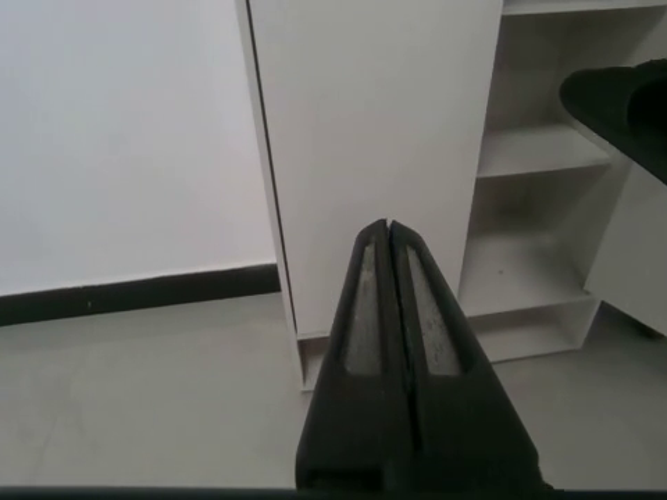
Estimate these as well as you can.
> does the camera sit more than 0.3 m from the tiled floor @ (117, 389)
Write 1 for yes and 0 for no.
1
> Need the camera-distance difference: the cabinet @ (367, 139) minus the spot at pixel (278, 49). (Unit: m)
0.056 m.
> Could you estimate how far the black slippers @ (666, 125) is from the camera, in m?
0.283 m.
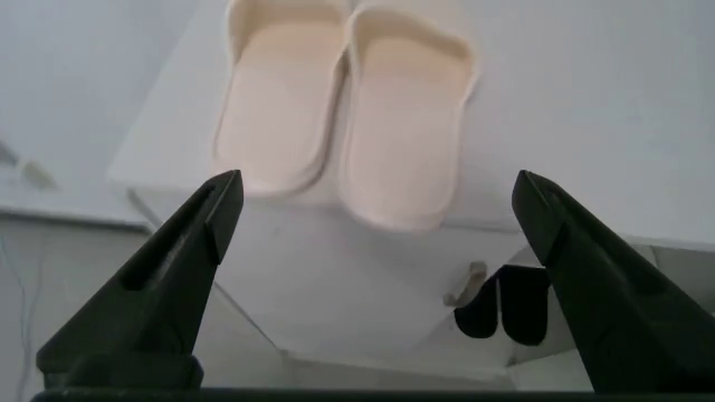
> does the camera sit more than 0.1 m from the spot at pixel (172, 193)
Write 1 for yes and 0 for no.
1
> Need the camera-distance difference: the spot at pixel (209, 333) minus the spot at pixel (612, 359). (Unit: m)
0.688 m.
> Could you estimate how far the spot at pixel (232, 160) is from the camera, in m?
0.241 m.
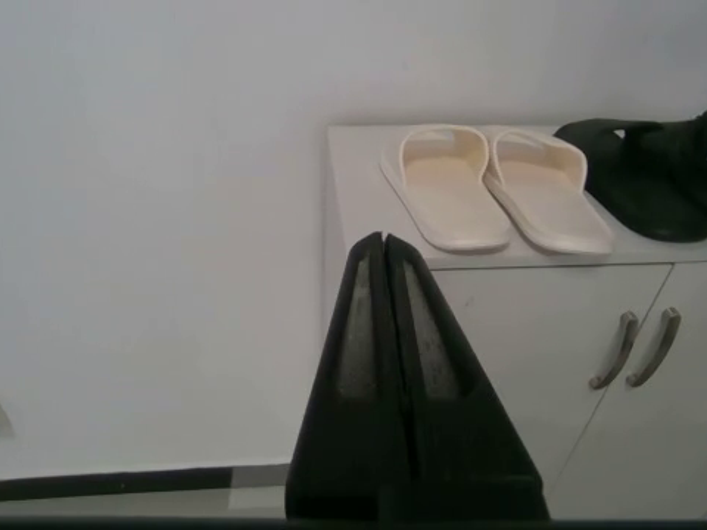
> does the camera sit more than 0.8 m from the spot at pixel (55, 362)
Write 1 for yes and 0 for no.
0
> Need the camera-distance difference: the spot at pixel (148, 354) minus the cabinet @ (508, 326). (Unit: m)
0.277 m.
> Could you estimate how far the white slippers @ (494, 184) is from the camera, in m?
0.341 m.
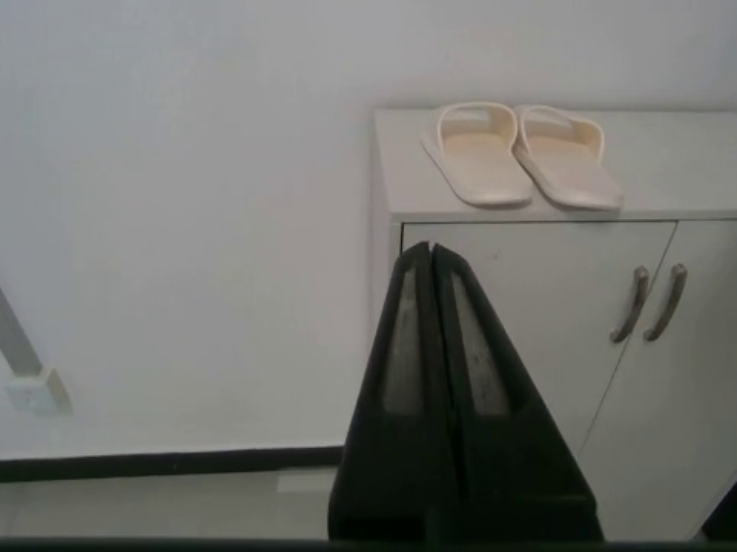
> does the camera sit more than 0.56 m from the cabinet doors @ (622, 307)
Write 1 for yes and 0 for no.
0
> Need the camera-distance difference: the spot at pixel (628, 473) minus the spot at pixel (192, 36). (Unit: m)
0.076 m.
> Could you estimate how far the spot at pixel (33, 466) is from the camera, in m?
0.800 m.
